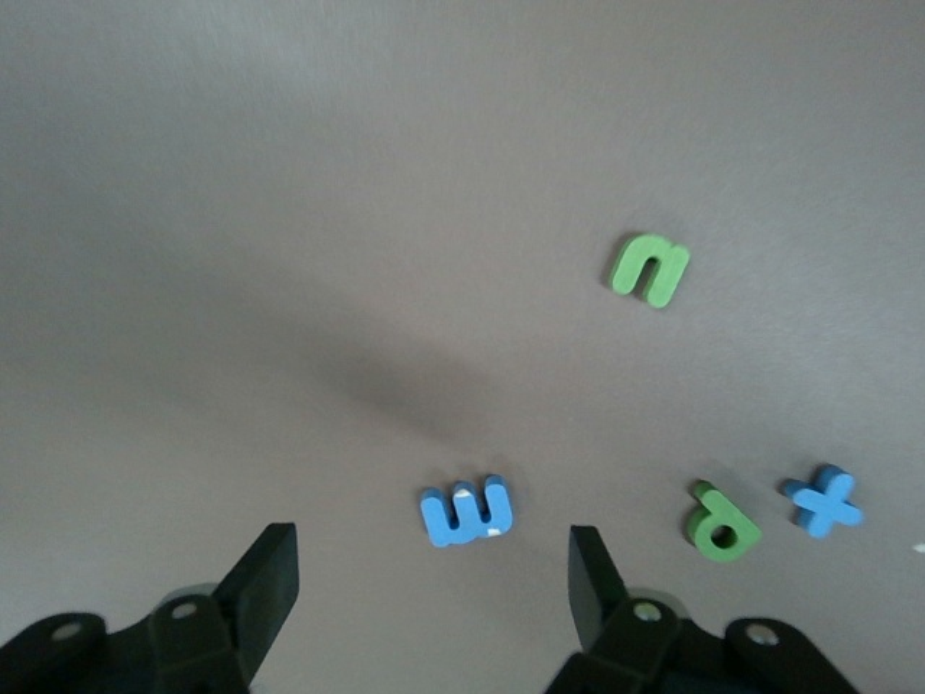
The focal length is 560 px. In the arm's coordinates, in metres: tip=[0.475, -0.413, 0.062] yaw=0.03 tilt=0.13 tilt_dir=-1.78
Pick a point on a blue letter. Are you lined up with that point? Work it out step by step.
Blue letter: at (466, 513)
Spot straight below the gripper: (448, 462)
Error right in the image ≈ 0.007 m
Error up in the image ≈ -0.020 m
Image right, in the arm's axes = (cos(yaw), sin(yaw)) = (cos(0.03), sin(0.03)) = (1.000, 0.030)
Image up, in the arm's axes = (-sin(yaw), cos(yaw)) = (-0.030, 1.000)
Move = error right × image right + error up × image up = 0.007 × (1.000, 0.030) + (-0.020) × (-0.030, 1.000) = (0.008, -0.020) m
Target = tip + move = (0.475, -0.413) + (0.008, -0.020) = (0.483, -0.433) m
Distance to move = √(0.008² + (-0.020)²) = 0.022 m
Lined up (within 0.02 m)? 0.022 ≥ 0.02, so no
